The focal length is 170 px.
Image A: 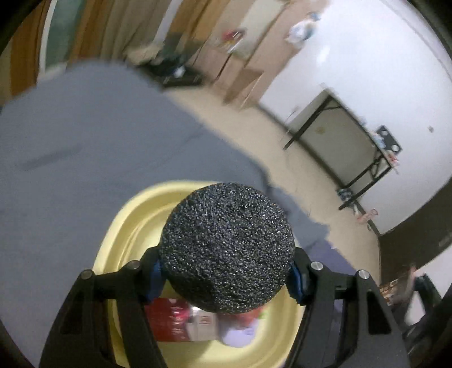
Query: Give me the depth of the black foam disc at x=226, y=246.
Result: 0.08 metres
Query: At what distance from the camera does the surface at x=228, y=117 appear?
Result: 1.55 metres
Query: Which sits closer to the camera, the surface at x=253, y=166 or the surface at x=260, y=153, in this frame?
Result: the surface at x=253, y=166
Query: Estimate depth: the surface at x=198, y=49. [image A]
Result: 1.47 metres
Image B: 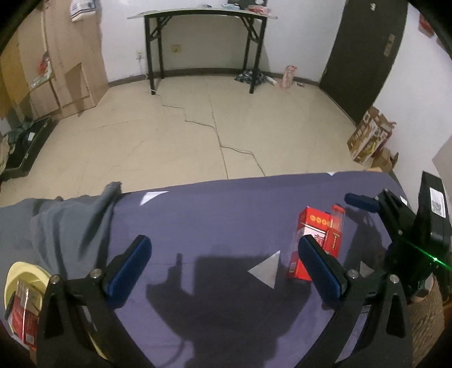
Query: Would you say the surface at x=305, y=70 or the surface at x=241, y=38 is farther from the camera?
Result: the surface at x=305, y=70
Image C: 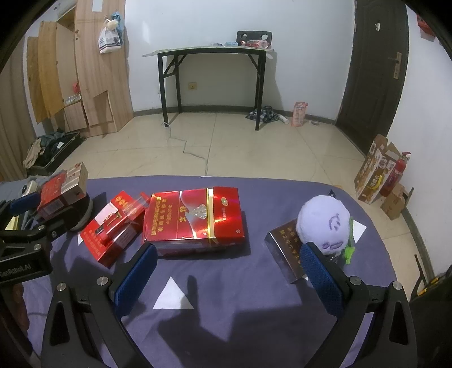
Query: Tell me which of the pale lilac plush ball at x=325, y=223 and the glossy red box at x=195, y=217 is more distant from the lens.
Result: the glossy red box
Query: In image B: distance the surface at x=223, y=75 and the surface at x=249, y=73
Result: 0.29 metres
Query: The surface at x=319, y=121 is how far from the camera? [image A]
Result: 1.69 metres
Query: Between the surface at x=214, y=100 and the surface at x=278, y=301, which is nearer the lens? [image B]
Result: the surface at x=278, y=301
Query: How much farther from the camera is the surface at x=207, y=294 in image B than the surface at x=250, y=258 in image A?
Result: 0.09 metres
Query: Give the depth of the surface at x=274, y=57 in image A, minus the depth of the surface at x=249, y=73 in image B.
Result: -0.30 metres
